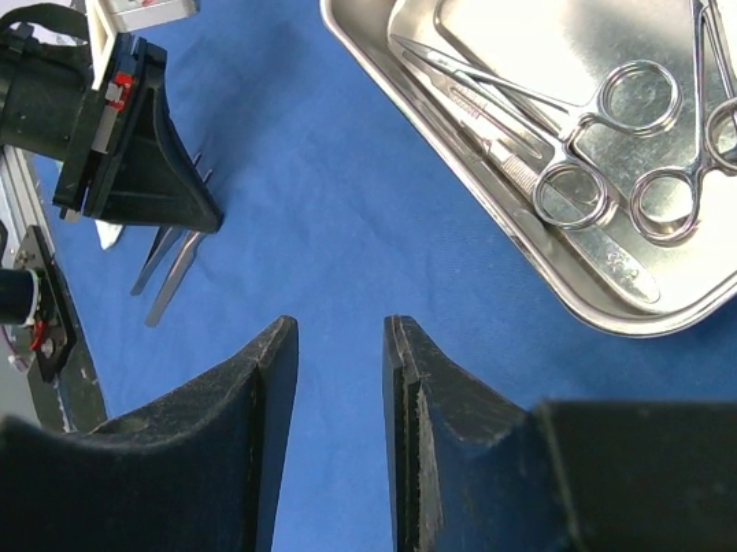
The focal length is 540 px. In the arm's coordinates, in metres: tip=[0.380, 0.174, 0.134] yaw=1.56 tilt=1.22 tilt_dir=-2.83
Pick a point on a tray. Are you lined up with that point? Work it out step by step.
Tray: pixel (548, 8)
Going straight down, the gripper lands at: (510, 344)
Error right in the picture ≈ 0.030 m
Error up in the picture ≈ 0.148 m
Picture right, in the arm's axes = (cos(yaw), sin(yaw)) = (cos(1.56), sin(1.56)) = (0.011, 1.000)
Picture up, in the arm's axes = (-sin(yaw), cos(yaw)) = (-1.000, 0.011)
Move = error right * picture right + error up * picture up = 0.030 * (0.011, 1.000) + 0.148 * (-1.000, 0.011) = (-0.148, 0.032) m
New position = tip + move = (0.380, 0.174) + (-0.148, 0.032) = (0.232, 0.206) m
Distance to move = sqrt((-0.148)^2 + 0.032^2) = 0.151 m
Lined up (within 0.02 m)? 0.151 >= 0.02, so no
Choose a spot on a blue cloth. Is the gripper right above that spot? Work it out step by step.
Blue cloth: pixel (350, 230)
Going straight down, the gripper lands at: (510, 344)
Error right in the picture ≈ -0.091 m
Error up in the picture ≈ 0.067 m
Picture right, in the arm's axes = (cos(yaw), sin(yaw)) = (cos(1.56), sin(1.56)) = (0.011, 1.000)
Picture up, in the arm's axes = (-sin(yaw), cos(yaw)) = (-1.000, 0.011)
Move = error right * picture right + error up * picture up = -0.091 * (0.011, 1.000) + 0.067 * (-1.000, 0.011) = (-0.068, -0.090) m
New position = tip + move = (0.380, 0.174) + (-0.068, -0.090) = (0.312, 0.084) m
Distance to move = sqrt((-0.068)^2 + (-0.090)^2) = 0.113 m
Lined up (within 0.02 m)? 0.113 >= 0.02, so no
